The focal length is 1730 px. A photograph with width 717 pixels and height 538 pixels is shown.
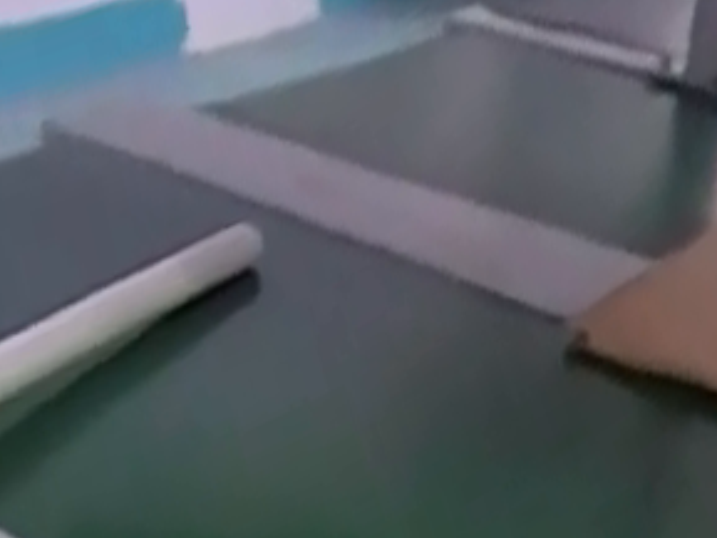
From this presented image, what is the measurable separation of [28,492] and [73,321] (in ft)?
0.246

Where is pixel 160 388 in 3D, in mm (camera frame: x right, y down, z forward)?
(-91, 55, 796)

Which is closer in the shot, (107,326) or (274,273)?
(107,326)

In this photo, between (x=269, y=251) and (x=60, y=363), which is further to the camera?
(x=269, y=251)

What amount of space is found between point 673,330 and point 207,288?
0.734 ft

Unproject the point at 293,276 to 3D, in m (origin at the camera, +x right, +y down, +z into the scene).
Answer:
(-0.033, 0.004, 0.872)

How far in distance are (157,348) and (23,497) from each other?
3.90 inches

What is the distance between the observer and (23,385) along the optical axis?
702 mm

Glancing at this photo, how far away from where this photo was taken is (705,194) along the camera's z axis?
1.216 m

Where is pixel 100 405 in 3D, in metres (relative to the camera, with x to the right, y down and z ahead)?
(-0.113, 0.060, 0.757)

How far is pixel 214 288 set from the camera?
83.0cm

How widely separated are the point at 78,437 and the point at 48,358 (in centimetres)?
5.4

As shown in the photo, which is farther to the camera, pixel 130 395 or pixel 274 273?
pixel 274 273

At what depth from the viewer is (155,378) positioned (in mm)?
790

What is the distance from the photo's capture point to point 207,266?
0.823m

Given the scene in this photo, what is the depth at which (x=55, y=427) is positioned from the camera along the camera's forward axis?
73.2 centimetres

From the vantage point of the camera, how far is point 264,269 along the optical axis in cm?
85.5

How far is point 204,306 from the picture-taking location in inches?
32.35

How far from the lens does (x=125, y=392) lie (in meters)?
0.769

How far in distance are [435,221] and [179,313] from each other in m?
0.509

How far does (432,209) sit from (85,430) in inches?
22.57
